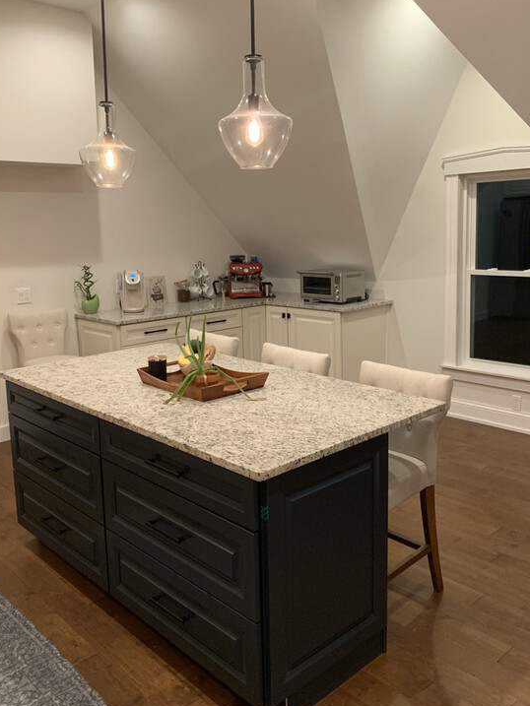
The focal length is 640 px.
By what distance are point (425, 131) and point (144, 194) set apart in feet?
7.96

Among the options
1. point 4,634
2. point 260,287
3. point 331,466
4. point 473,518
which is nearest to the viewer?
point 331,466

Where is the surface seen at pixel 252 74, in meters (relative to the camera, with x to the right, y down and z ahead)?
(-0.04, -0.97, 2.18)

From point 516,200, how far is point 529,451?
1777 mm

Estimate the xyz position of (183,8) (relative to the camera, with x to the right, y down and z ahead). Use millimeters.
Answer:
(-516, -2188, 3973)

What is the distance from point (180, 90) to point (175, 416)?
3.26 meters

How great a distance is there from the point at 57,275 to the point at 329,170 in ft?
7.49

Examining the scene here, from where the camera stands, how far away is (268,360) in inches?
135

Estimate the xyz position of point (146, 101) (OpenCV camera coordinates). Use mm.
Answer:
(-969, -2051, 5140)

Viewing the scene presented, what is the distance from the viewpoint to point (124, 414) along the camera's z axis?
2.37 metres

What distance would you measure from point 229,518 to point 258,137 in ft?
4.21

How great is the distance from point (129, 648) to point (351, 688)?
83 cm

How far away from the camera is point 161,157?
5.63 meters

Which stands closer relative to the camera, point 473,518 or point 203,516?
point 203,516

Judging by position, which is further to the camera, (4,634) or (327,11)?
(327,11)

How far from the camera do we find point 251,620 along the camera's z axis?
1.95 meters

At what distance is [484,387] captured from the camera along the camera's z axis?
491 cm

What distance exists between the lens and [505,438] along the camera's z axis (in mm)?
4593

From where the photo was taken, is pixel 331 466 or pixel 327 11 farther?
pixel 327 11

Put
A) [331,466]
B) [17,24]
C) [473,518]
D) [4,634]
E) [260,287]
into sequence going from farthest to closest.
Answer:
[260,287], [17,24], [473,518], [4,634], [331,466]

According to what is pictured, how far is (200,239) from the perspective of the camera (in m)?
6.02

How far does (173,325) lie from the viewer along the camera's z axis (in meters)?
5.13

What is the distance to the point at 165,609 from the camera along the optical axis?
2.33 meters
